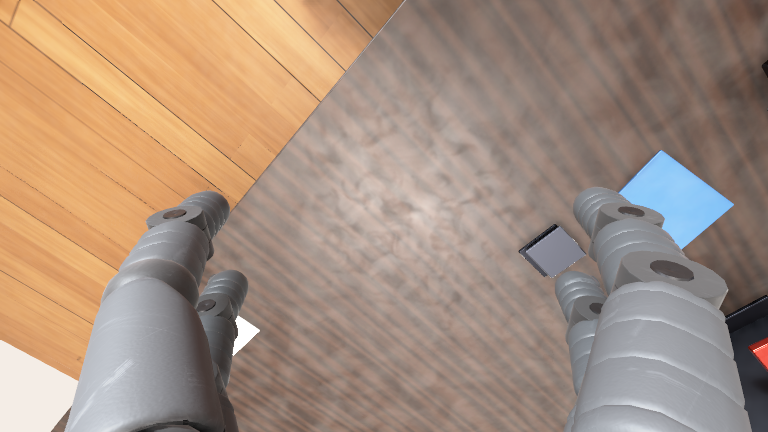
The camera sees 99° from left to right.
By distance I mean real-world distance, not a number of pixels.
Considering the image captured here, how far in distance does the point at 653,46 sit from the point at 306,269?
49.2 centimetres

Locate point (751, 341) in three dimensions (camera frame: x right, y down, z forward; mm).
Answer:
(520, 178, 467)

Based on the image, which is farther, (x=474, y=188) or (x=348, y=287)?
(x=348, y=287)

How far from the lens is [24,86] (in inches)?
44.79

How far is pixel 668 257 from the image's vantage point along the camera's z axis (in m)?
0.074

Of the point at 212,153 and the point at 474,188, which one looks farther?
the point at 212,153

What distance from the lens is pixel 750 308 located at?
470mm

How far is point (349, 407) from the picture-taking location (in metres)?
0.605

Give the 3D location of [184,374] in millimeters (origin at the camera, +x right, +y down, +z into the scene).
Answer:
(-31, 24, 51)

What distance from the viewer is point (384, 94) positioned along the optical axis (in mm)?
379

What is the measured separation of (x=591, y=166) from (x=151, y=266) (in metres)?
0.453

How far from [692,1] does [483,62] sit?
0.207 m

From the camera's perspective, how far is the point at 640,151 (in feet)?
1.285

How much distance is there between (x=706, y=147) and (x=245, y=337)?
0.684 meters

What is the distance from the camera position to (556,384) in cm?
55.7

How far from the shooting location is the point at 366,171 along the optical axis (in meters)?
0.418

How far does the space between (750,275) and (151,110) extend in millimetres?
1555

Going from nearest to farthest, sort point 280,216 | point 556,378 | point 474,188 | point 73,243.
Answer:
point 474,188 → point 280,216 → point 556,378 → point 73,243

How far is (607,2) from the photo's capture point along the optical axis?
1.091 ft

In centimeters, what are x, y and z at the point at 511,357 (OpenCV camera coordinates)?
(20.7, 23.0, 53.6)

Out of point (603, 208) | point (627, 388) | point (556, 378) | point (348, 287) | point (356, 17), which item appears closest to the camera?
point (627, 388)

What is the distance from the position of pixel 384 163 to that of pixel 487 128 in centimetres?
12.9

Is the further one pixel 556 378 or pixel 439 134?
pixel 556 378
